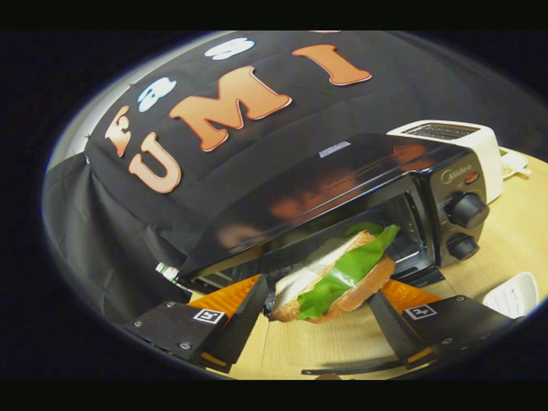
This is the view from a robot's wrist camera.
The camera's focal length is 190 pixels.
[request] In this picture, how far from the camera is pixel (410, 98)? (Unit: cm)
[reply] 39.0 cm
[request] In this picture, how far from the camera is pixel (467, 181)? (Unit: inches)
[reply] 3.0 in
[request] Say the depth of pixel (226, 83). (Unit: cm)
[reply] 46.6 cm
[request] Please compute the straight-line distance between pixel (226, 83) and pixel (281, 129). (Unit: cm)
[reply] 27.5 cm
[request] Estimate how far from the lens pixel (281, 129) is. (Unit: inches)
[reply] 21.6 in
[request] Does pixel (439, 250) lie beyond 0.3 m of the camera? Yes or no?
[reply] No
